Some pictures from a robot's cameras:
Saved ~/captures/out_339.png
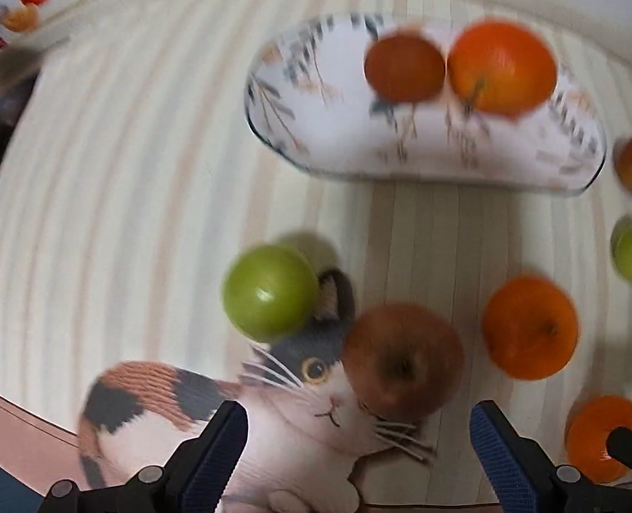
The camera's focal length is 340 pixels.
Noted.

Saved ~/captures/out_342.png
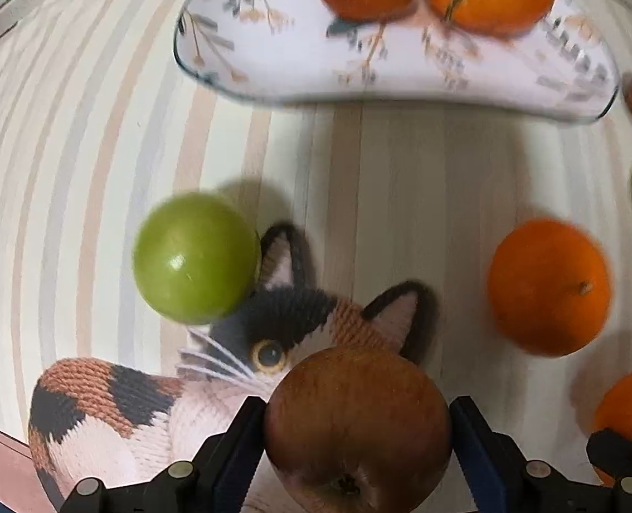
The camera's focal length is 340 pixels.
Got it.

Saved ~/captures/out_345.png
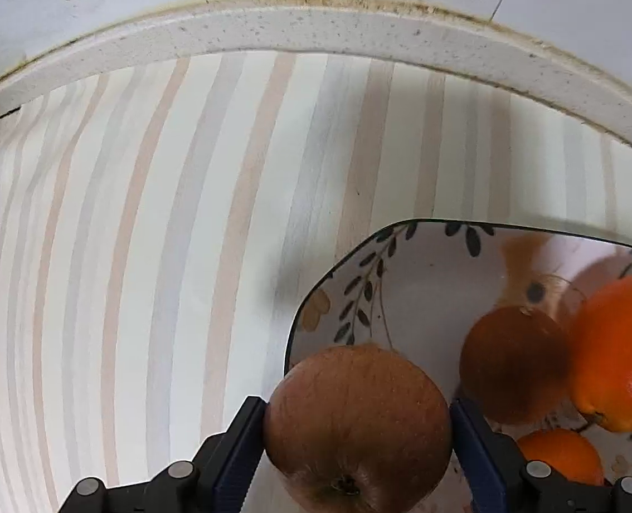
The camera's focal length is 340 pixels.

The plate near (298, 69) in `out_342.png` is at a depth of 16.7 centimetres.
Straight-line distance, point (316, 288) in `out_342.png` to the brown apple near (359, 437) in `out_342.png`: 8.8 centimetres.
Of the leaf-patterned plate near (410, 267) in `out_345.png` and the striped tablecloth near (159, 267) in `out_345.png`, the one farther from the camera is the striped tablecloth.
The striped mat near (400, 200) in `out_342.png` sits 16.2 centimetres from the camera.
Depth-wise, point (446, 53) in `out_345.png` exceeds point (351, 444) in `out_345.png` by 10.6 centimetres.
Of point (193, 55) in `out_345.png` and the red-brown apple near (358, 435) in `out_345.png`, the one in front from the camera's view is the red-brown apple near (358, 435) in `out_345.png`.
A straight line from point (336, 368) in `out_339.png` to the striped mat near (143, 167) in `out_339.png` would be 21.4 centimetres long.
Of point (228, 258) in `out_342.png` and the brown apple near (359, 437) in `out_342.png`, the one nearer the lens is the brown apple near (359, 437) in `out_342.png`.
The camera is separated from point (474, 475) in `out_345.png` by 7.0 centimetres.
